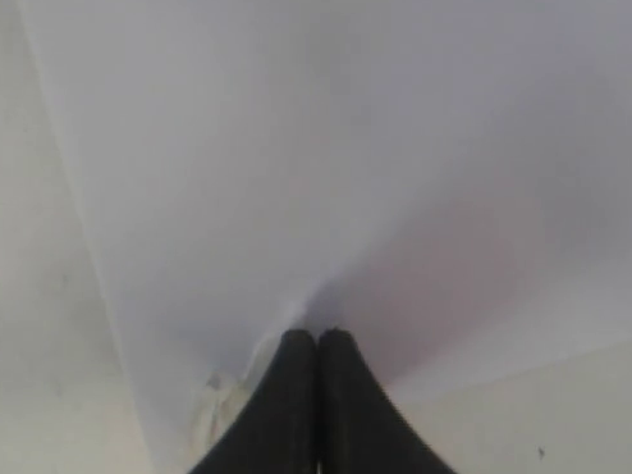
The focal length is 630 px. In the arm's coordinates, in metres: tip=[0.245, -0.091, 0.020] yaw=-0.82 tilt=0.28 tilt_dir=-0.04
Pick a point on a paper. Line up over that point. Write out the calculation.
Paper: at (444, 136)
Where the gripper would land: (308, 364)
Offset right in the picture: about 0.027 m
Offset up in the picture: about 0.046 m
Picture right, in the arm's axes = (cos(yaw), sin(yaw)) = (cos(-0.82), sin(-0.82)) = (0.682, -0.731)
Picture up, in the arm's axes = (-sin(yaw), cos(yaw)) = (0.731, 0.682)
Move = offset right * picture right + offset up * picture up = 0.027 * (0.682, -0.731) + 0.046 * (0.731, 0.682) = (0.052, 0.012) m
Target = tip + move = (0.245, -0.091) + (0.052, 0.012) = (0.297, -0.079) m
Distance to move = sqrt(0.052^2 + 0.012^2) = 0.053 m
Already lined up (within 0.02 m)? 0.053 >= 0.02, so no
